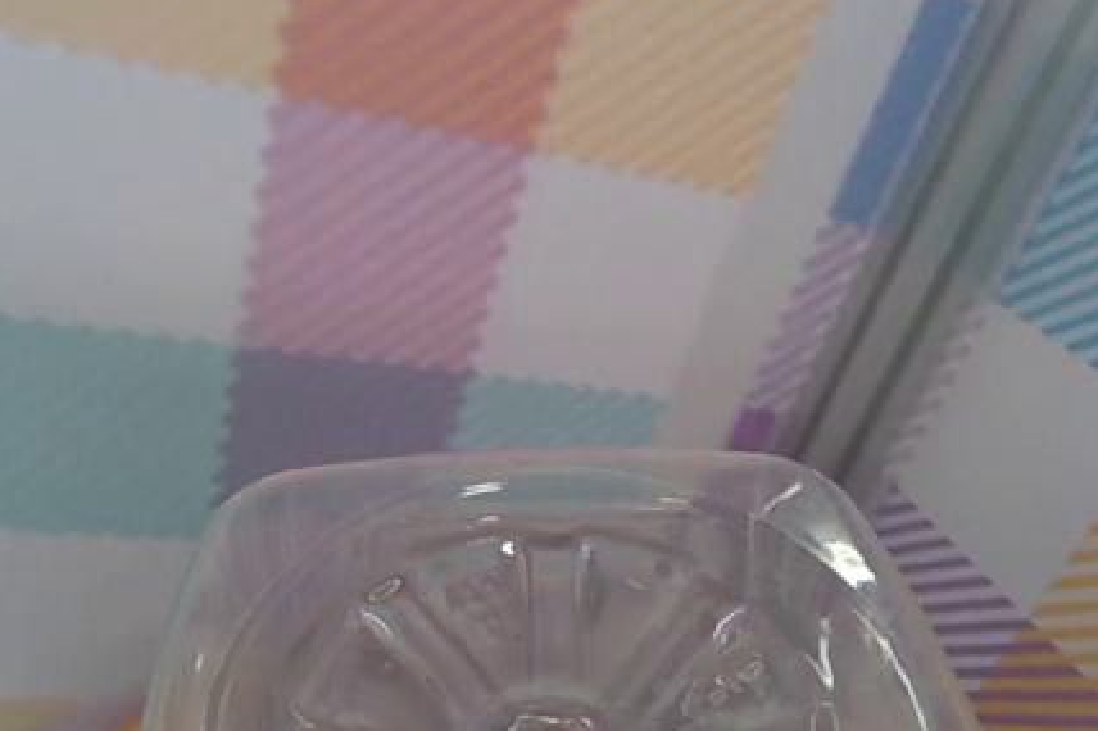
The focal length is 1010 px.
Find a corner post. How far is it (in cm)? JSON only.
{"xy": [981, 180], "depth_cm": 37.7}
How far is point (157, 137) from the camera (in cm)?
30.7
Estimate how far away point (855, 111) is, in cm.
37.7
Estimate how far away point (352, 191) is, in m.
0.34
